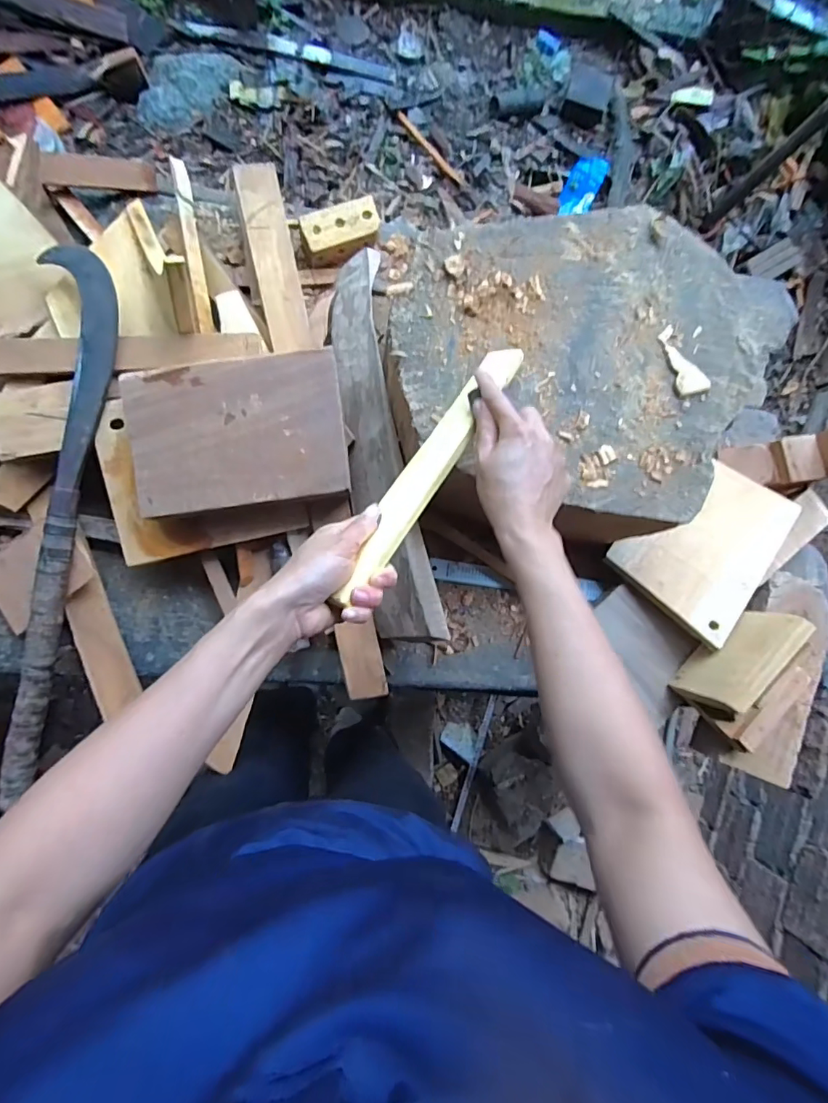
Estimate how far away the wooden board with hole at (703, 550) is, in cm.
69.3
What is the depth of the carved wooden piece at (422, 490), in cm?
45.7
